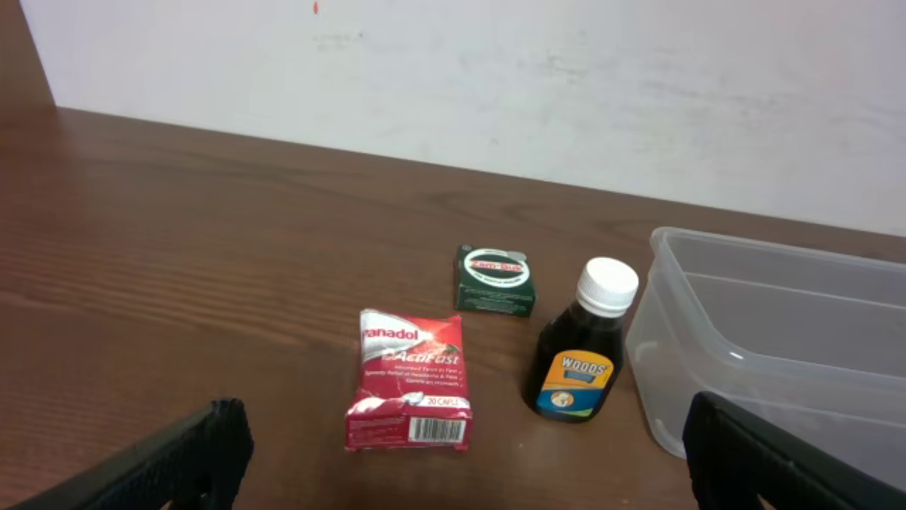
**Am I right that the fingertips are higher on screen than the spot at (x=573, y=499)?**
Yes.

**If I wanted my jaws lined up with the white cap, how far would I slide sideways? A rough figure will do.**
Around 8 centimetres right.

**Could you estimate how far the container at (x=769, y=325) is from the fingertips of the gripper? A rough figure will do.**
37 centimetres in a straight line.

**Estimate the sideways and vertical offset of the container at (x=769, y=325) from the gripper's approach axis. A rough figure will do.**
The sideways and vertical offset from the gripper's axis to the container at (x=769, y=325) is 25 centimetres right and 14 centimetres down.

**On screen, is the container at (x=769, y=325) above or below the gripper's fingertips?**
In the picture, the container at (x=769, y=325) is above the gripper's fingertips.

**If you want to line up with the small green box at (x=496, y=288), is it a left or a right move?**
From what I can see, right.

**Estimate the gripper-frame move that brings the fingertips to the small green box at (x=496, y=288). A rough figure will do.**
Go 3 centimetres right, 11 centimetres down and 25 centimetres forward.

